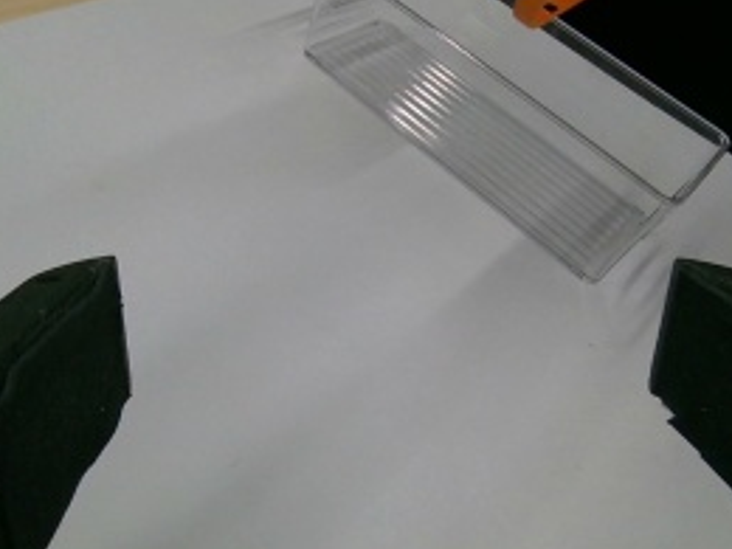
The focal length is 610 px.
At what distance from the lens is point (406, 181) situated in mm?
379

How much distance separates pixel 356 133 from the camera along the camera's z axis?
39.3 cm

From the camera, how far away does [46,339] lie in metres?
0.07

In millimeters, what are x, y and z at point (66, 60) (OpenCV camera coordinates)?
(-179, -127, 361)

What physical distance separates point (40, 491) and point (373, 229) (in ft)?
0.93

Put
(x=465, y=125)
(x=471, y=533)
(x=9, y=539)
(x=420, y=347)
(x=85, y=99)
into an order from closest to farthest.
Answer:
(x=9, y=539), (x=471, y=533), (x=420, y=347), (x=85, y=99), (x=465, y=125)

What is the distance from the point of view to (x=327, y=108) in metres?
0.40

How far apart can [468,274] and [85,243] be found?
200mm

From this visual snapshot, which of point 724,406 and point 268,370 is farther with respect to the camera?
point 268,370

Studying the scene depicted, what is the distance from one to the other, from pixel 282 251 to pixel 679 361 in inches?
9.73

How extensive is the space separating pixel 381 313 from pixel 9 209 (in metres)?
0.19

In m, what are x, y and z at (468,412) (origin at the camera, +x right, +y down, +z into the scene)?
(0.048, 0.065, 0.290)

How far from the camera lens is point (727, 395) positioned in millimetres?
79

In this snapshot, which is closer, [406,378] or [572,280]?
[406,378]

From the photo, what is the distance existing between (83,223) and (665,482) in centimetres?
31.0

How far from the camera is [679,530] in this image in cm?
28.3

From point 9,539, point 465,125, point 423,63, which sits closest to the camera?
point 9,539

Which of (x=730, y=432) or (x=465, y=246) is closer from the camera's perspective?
(x=730, y=432)

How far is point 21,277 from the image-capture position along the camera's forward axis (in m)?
0.27

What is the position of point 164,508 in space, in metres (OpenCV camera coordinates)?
(-0.076, 0.088, 0.226)

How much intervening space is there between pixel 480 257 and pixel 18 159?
0.830 feet

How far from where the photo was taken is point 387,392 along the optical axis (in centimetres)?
28.4

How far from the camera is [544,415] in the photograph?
0.987 feet
